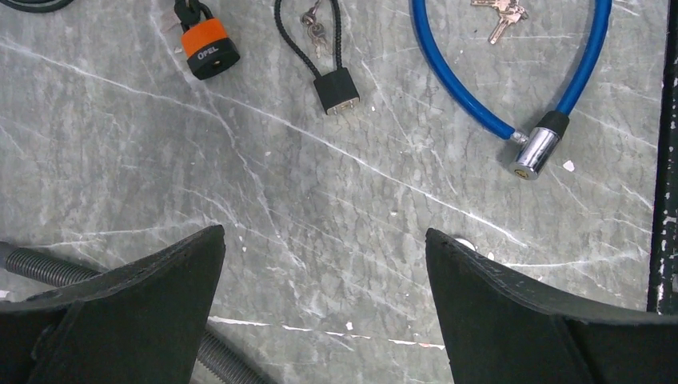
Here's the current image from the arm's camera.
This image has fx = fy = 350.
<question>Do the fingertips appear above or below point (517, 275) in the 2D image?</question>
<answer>Above</answer>
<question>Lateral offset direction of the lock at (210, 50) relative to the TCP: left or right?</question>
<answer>Left</answer>
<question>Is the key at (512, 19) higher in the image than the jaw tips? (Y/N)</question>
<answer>Y</answer>
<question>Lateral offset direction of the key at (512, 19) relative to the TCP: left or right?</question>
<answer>Right</answer>
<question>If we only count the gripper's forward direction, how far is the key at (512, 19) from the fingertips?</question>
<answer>9.5 inches</answer>
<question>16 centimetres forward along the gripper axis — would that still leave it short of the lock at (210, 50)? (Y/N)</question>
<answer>Y</answer>
